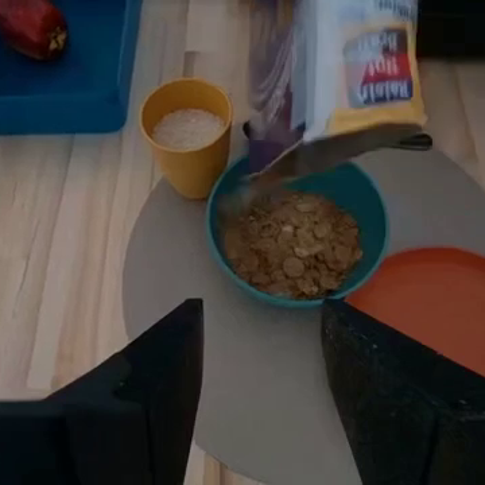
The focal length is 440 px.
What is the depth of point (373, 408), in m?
0.078
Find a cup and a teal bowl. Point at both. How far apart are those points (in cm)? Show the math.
Cup: pixel (193, 167), depth ≈ 37.8 cm
Teal bowl: pixel (342, 183), depth ≈ 39.4 cm
Offset in the image plane ≈ 13.4 cm
Depth offset = 39.4 − 37.8 = 1.6 cm
Straight-line distance = √(offset in the image plane² + depth offset²) = √(13.4² + 1.6²) = 13.5 cm
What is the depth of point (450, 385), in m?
0.064
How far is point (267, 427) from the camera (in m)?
0.362
